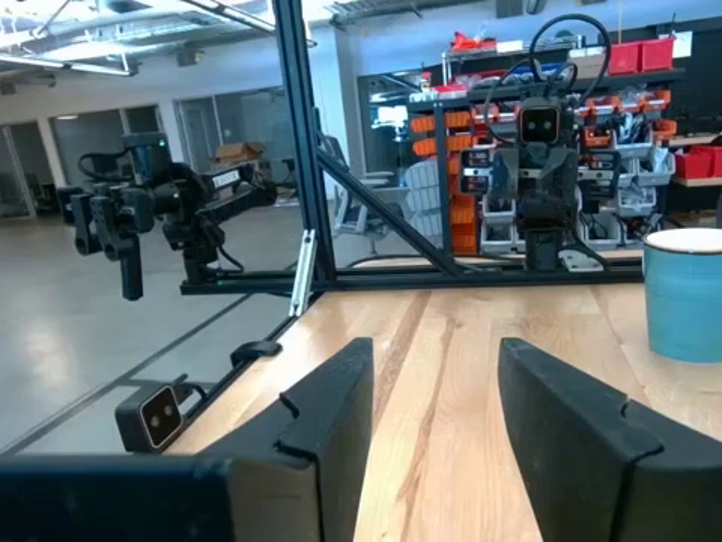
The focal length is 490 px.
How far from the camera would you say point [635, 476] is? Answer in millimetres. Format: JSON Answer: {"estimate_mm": 56}
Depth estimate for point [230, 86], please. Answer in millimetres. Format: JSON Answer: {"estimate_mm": 5036}
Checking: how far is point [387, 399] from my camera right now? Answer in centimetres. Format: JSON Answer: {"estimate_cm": 46.9}
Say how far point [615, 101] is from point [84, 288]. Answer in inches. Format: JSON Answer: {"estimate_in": 166.1}
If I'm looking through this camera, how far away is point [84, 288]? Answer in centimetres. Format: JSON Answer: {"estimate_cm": 427.6}
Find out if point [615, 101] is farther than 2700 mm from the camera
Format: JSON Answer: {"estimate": false}
